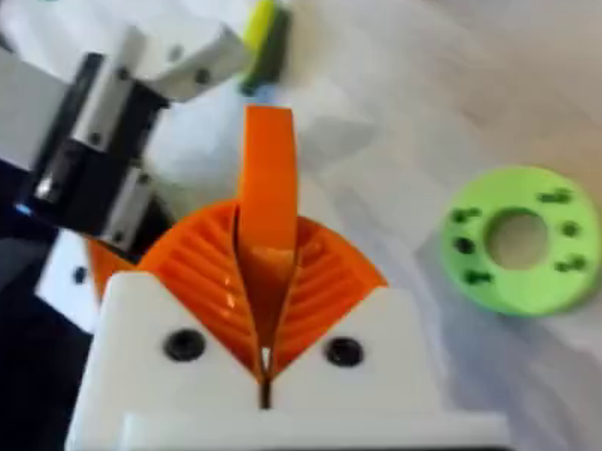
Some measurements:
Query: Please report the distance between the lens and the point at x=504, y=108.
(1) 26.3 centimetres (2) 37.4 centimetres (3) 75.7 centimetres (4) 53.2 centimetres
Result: (2) 37.4 centimetres
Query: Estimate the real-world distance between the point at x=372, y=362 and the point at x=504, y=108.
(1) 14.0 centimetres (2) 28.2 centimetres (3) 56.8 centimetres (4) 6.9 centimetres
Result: (2) 28.2 centimetres
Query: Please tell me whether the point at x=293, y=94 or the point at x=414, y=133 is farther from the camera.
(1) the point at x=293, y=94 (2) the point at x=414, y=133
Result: (1) the point at x=293, y=94
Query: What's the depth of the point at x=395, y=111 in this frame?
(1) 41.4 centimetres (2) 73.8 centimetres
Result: (1) 41.4 centimetres
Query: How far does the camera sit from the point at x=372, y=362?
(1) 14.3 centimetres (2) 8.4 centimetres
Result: (1) 14.3 centimetres
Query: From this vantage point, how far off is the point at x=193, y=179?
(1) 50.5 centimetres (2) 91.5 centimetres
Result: (1) 50.5 centimetres
